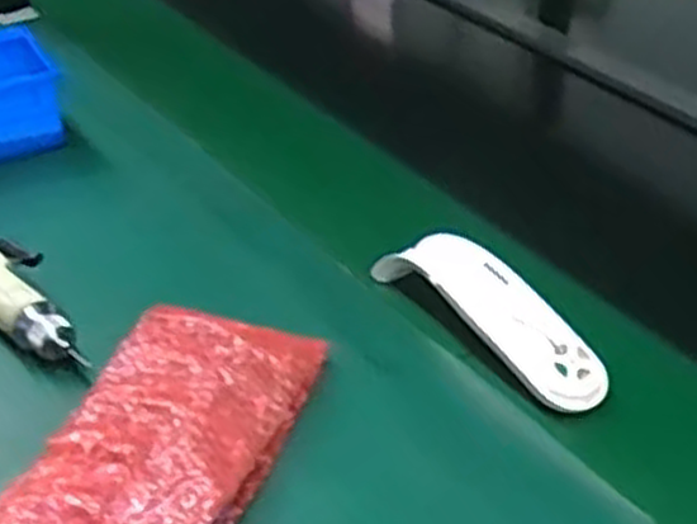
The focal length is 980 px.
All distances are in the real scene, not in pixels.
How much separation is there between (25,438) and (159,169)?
320 mm

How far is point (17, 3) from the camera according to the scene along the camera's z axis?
1.13 meters

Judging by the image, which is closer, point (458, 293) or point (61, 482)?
point (61, 482)

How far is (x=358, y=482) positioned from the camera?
560 millimetres

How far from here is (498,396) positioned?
0.61m

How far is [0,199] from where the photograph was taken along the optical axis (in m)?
0.88

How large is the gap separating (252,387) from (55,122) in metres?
0.38

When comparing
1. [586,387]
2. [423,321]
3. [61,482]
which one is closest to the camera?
[61,482]

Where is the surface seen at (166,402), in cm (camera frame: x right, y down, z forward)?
(-10.7, 8.3, 58.4)

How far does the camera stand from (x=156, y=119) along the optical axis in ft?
2.81

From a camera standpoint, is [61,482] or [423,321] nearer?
[61,482]

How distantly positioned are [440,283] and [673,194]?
5.791ft

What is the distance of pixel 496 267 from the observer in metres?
0.68

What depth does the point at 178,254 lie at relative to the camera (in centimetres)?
87.2

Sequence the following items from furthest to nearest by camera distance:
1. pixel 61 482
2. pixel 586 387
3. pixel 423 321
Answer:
1. pixel 423 321
2. pixel 586 387
3. pixel 61 482

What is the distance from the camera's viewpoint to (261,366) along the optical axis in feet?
2.00

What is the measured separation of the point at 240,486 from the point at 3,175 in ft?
1.48

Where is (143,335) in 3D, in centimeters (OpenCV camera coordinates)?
(-13.0, 4.8, 63.7)

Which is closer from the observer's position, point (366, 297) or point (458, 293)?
point (458, 293)

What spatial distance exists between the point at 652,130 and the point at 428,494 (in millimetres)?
1952

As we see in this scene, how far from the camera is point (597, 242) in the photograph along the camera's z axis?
255.1 cm

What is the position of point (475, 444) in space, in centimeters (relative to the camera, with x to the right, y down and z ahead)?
(7.6, 10.8, 57.5)

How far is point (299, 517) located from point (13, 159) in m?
0.47
